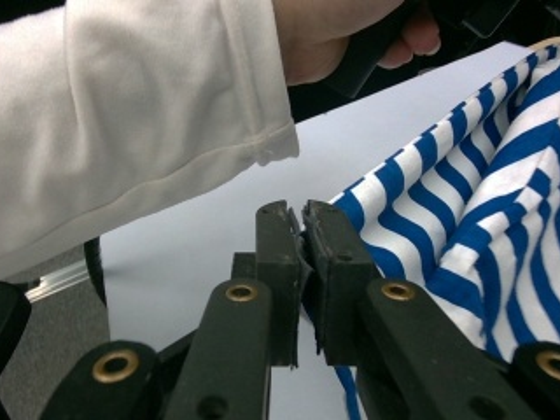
what depth is the spot at pixel 382,27 at
Use a full sentence.
=> Along the camera's viewing axis, the spot at pixel 382,27 is 6.8 in out.
I want to know how far the spot at pixel 109,284 is from the camera. Use a full sentence.
=> From the viewpoint of this photo, the spot at pixel 109,284 is 11.2 in away.
If you measured from the camera, would the spot at pixel 314,167 or the spot at pixel 368,284 be closer? Use a full sentence.
=> Between the spot at pixel 314,167 and the spot at pixel 368,284, the one that comes first in depth is the spot at pixel 368,284.
